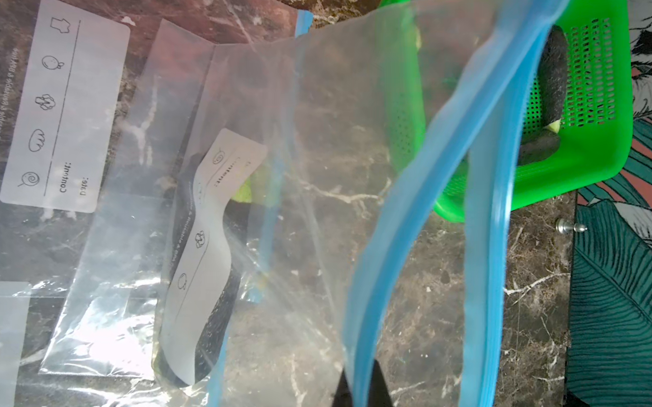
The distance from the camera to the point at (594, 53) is 39.9 cm.
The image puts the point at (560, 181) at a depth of 36.7 cm.
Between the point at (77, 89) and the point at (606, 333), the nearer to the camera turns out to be the point at (77, 89).
